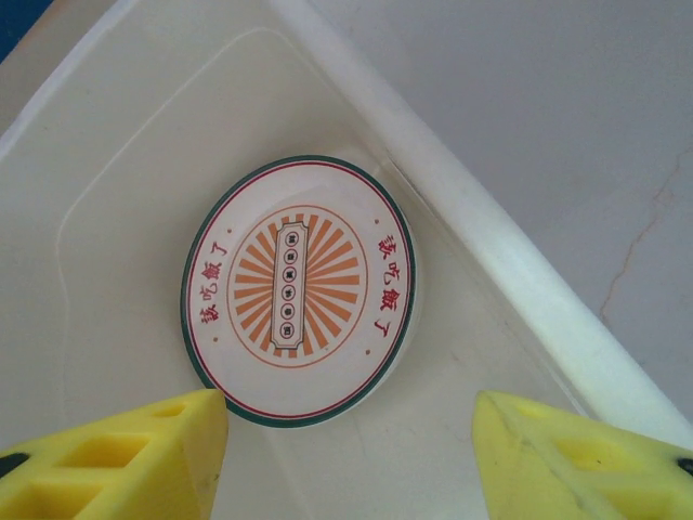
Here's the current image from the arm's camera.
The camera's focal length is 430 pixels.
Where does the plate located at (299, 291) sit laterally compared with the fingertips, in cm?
Left by 3.3 cm
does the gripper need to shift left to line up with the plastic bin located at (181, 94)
Yes
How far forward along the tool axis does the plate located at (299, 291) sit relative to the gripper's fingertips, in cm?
17.8 cm
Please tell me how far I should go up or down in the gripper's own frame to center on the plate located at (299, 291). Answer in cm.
Down by 7.6 cm
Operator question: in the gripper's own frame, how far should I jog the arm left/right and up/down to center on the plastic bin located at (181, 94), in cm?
Left by 10.0 cm and up by 4.7 cm
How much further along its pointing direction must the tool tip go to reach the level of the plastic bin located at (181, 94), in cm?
19.8 cm
